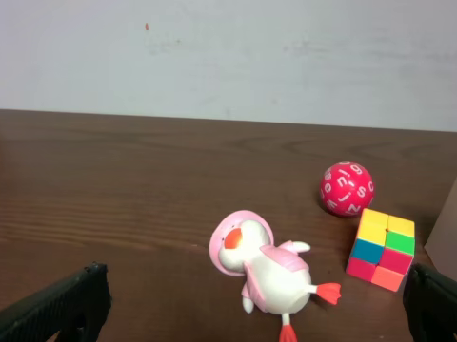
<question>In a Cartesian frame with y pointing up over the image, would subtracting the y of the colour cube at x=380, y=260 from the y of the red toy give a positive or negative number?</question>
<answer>Positive.</answer>
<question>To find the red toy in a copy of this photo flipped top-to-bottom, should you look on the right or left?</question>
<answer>Right.</answer>
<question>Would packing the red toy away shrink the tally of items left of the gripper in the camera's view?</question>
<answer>No.</answer>
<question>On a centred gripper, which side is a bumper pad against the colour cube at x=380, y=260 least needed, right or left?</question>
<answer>Left.</answer>
